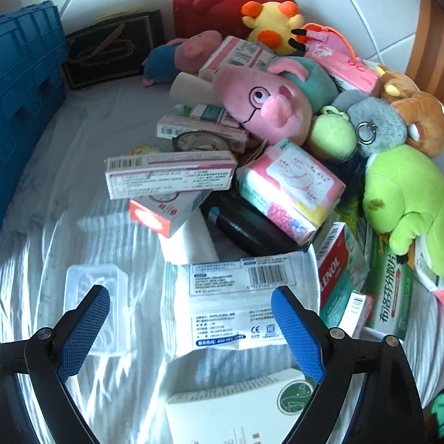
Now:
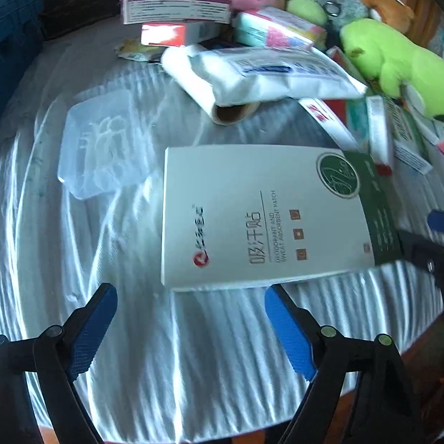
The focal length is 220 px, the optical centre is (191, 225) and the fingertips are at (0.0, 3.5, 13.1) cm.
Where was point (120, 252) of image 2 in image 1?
[107, 406]
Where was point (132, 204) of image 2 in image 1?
[115, 372]
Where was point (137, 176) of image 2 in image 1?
[122, 349]
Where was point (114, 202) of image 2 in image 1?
[104, 365]
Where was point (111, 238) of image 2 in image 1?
[102, 393]
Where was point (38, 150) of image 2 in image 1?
[46, 287]
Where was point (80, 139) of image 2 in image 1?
[79, 292]
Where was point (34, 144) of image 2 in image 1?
[42, 276]
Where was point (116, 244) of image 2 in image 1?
[105, 399]
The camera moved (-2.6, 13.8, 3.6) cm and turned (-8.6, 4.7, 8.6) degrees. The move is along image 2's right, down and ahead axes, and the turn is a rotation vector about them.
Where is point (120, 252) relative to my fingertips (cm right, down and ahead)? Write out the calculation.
In image 1: (107, 406)
Lens distortion: too large to triangulate
Depth ~ 13.7 cm
Right of the camera ~ -4.6 cm
Down from the camera ~ 1.7 cm
Offset = (right, down, depth) - fingertips = (-4.6, 1.7, 13.7) - (0.0, 3.5, 13.1) = (-4.6, -1.8, 0.6) cm
Is that point where the fingertips would close? maybe
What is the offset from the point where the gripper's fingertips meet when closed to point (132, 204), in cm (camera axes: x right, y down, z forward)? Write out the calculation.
In image 1: (115, 372)
Lens distortion: too large to triangulate
Depth ~ 14.8 cm
Right of the camera ~ -4.1 cm
Down from the camera ~ -1.5 cm
Offset = (right, down, depth) - fingertips = (-4.1, -1.5, 14.8) - (0.0, 3.5, 13.1) = (-4.1, -5.0, 1.7) cm
Is that point where the fingertips would close? no
